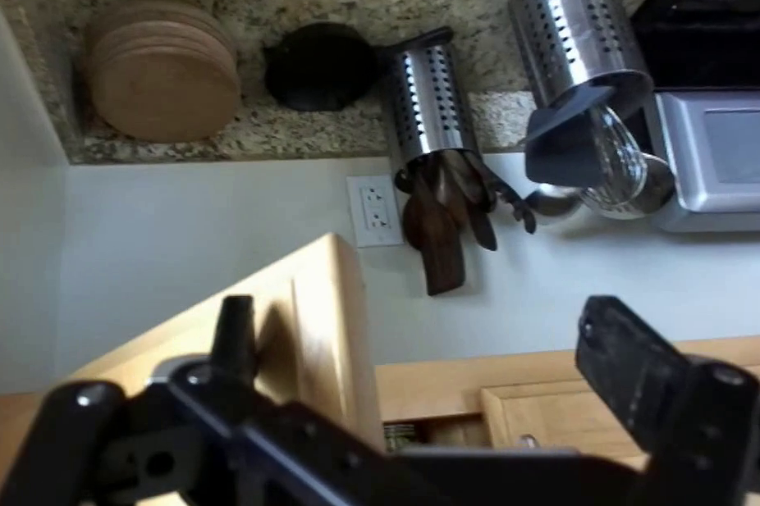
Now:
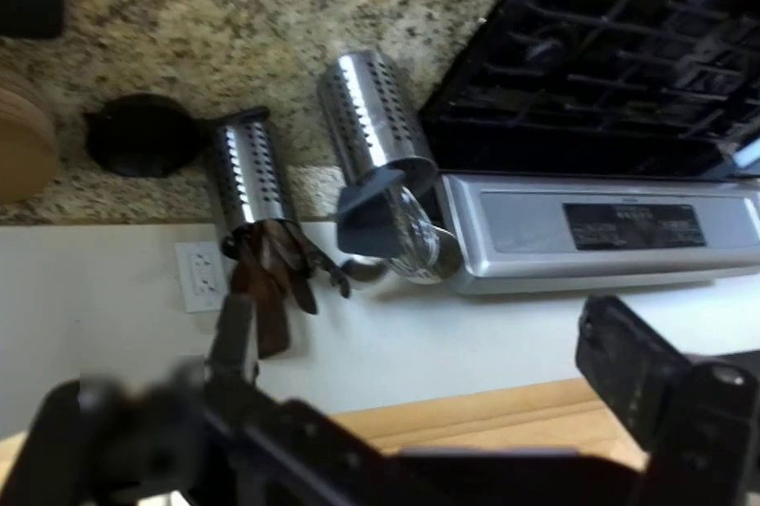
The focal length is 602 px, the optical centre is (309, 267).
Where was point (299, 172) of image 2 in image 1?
[480, 100]
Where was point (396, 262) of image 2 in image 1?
[591, 194]
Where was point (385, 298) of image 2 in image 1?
[572, 234]
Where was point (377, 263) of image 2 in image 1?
[569, 195]
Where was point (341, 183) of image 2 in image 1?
[528, 108]
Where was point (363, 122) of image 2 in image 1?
[563, 35]
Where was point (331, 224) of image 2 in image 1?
[516, 154]
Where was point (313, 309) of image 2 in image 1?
[492, 245]
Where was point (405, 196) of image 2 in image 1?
[609, 118]
